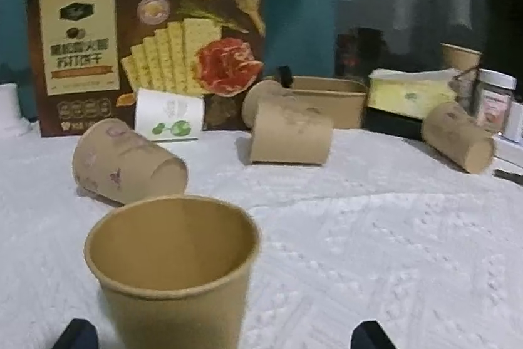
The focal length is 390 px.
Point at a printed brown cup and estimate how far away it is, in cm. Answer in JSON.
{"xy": [126, 170], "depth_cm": 29.7}
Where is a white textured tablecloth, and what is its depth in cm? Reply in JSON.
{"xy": [436, 276], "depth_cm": 24.2}
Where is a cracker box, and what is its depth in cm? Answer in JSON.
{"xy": [148, 41], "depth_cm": 46.1}
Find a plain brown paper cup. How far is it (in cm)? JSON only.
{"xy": [176, 301], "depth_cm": 12.6}
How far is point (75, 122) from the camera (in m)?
0.514
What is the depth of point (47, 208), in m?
0.332
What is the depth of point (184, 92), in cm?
49.9
